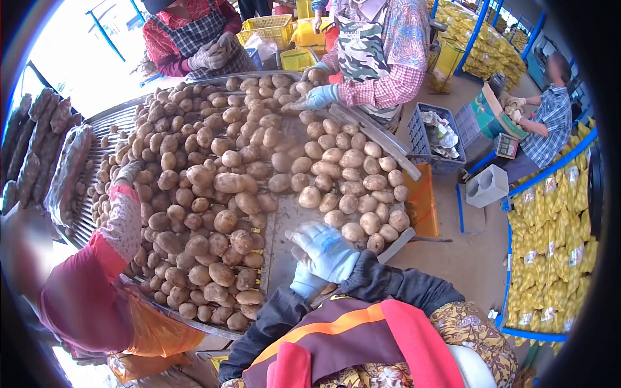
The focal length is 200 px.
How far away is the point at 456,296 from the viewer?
228mm

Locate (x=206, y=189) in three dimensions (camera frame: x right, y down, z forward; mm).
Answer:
(-279, -6, 534)

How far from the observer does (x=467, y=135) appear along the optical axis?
98.5 centimetres

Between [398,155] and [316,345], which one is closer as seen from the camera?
[316,345]

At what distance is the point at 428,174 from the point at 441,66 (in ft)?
4.947

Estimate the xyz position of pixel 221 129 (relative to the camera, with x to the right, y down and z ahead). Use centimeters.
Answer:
(-29.2, -22.7, 65.0)

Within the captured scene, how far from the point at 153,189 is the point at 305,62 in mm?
1076

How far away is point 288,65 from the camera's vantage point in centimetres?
107.8

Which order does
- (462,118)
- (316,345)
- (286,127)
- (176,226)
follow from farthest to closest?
(462,118) > (286,127) > (176,226) > (316,345)

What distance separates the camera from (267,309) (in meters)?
0.323

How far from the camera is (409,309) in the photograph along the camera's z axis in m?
0.210

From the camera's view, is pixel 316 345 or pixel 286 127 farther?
pixel 286 127

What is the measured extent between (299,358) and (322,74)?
733mm

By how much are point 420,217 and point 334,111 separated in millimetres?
640

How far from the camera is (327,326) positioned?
0.243 metres

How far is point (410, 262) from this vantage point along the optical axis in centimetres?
114.4

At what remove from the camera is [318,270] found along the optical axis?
1.071ft

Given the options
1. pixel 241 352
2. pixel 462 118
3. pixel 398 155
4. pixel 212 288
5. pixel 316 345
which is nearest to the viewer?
pixel 316 345

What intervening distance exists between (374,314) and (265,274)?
0.370 metres

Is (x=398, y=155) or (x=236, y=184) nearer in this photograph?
(x=236, y=184)

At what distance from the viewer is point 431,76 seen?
1442 millimetres

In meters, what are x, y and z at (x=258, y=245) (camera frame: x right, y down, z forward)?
(-0.119, 0.148, 0.528)

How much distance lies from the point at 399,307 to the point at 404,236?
33.7 centimetres
